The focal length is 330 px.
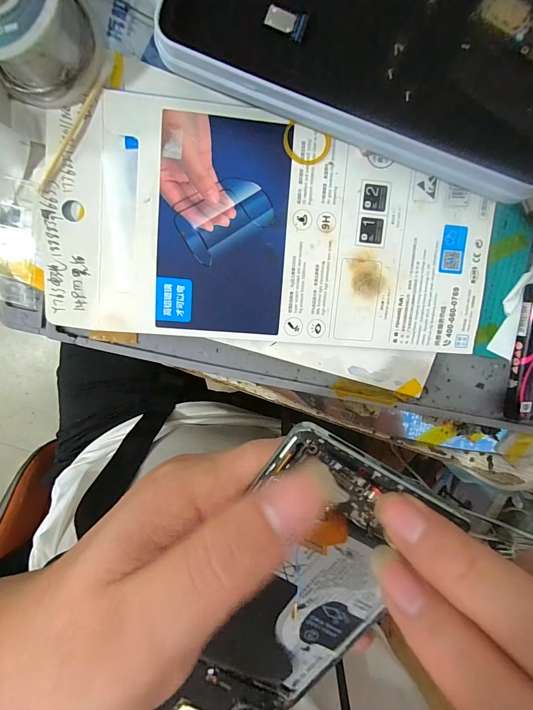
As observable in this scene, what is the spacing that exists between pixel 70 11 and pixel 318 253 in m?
0.15

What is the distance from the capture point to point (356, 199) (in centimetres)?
17.2

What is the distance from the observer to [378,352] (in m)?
0.19

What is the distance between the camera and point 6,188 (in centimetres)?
16.1

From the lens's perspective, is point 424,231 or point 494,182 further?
point 424,231

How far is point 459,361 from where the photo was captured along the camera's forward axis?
20.3cm

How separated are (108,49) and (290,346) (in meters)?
0.17

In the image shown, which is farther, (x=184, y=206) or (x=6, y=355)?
(x=6, y=355)

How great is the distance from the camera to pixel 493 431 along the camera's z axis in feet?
0.70

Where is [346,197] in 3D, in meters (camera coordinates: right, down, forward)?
(0.041, -0.082, 0.172)

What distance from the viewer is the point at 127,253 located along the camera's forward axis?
16.6 cm

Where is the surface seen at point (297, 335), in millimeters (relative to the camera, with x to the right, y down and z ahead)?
(17, -11, 181)

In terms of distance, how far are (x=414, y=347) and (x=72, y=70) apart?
0.21 metres

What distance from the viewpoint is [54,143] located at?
160mm

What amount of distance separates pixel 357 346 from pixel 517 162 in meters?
0.11

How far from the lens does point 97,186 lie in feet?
0.54

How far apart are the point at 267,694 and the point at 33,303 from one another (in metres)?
0.22

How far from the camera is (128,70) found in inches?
6.27

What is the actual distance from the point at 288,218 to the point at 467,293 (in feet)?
0.35

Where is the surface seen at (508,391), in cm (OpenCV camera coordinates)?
(14.8, 2.2, 20.4)
